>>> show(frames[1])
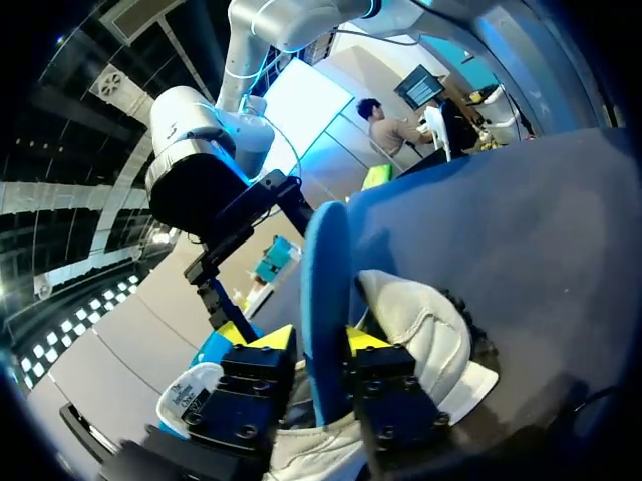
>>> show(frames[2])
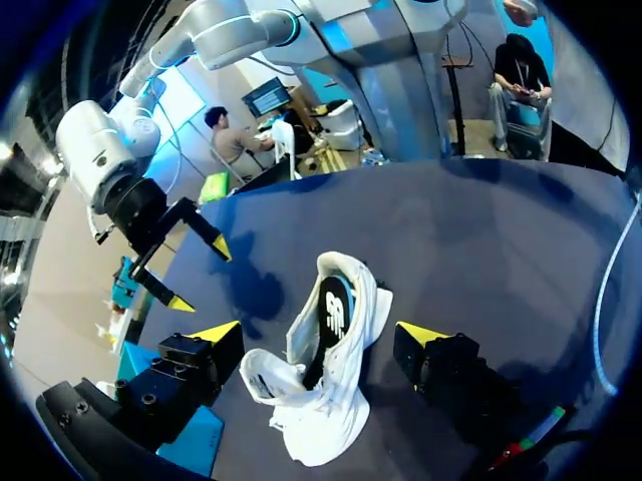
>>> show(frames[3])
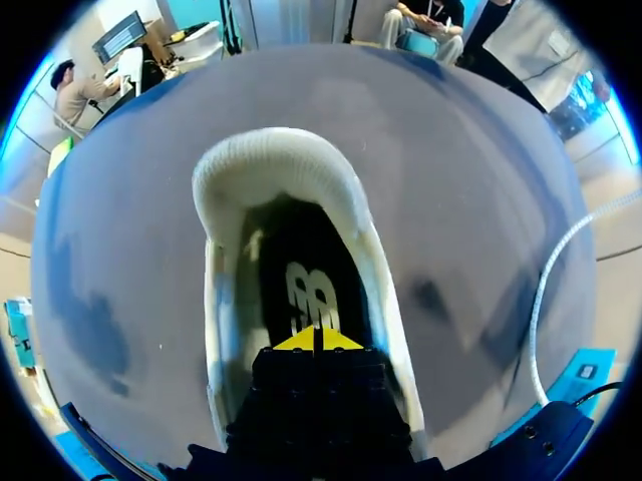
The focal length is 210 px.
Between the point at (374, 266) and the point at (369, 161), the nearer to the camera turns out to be the point at (374, 266).
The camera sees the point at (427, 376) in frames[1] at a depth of 0.085 m.
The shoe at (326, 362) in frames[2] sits 0.175 m from the camera.
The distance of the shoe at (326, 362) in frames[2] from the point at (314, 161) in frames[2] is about 2.279 m.
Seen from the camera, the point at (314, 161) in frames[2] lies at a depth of 2.209 m.
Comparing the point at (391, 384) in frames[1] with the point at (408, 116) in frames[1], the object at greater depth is the point at (408, 116) in frames[1].
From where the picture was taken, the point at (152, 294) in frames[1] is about 1.848 m away.
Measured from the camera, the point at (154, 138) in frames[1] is 0.174 m away.
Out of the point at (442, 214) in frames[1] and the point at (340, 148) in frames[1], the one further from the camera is the point at (340, 148) in frames[1].
